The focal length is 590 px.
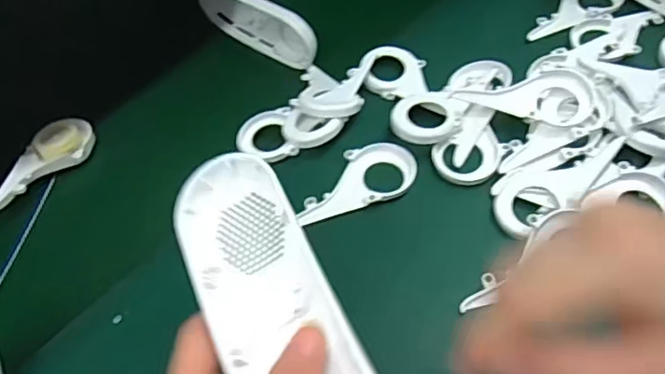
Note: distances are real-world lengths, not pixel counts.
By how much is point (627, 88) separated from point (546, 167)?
0.09 m

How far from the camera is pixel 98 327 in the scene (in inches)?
14.27

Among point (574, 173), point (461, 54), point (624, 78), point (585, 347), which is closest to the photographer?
point (585, 347)

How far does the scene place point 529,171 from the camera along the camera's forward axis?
38.3cm

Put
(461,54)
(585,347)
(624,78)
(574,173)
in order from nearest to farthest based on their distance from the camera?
(585,347) → (574,173) → (624,78) → (461,54)

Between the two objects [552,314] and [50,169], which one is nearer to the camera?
[552,314]

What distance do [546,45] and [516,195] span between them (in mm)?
147

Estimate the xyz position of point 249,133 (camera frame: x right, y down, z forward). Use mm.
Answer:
(-61, -40, 434)

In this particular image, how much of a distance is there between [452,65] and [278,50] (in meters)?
0.15

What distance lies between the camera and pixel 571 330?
0.649 feet

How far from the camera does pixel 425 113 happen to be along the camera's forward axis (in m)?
0.41

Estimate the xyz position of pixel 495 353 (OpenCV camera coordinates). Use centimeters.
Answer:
(5.9, 6.0, 20.8)

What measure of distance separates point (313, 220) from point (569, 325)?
0.21 metres

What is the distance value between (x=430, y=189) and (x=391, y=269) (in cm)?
6.0

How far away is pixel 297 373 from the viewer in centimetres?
22.9

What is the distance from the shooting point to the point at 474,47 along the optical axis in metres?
0.46

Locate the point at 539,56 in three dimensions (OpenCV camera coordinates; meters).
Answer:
(0.158, -0.100, 0.440)

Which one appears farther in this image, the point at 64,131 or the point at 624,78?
the point at 64,131

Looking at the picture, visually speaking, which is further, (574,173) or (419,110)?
(419,110)

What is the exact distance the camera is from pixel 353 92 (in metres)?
0.42

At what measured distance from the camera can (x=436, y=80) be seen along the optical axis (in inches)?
17.34

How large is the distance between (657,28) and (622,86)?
86 millimetres

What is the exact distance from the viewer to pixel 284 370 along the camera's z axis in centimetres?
23.0
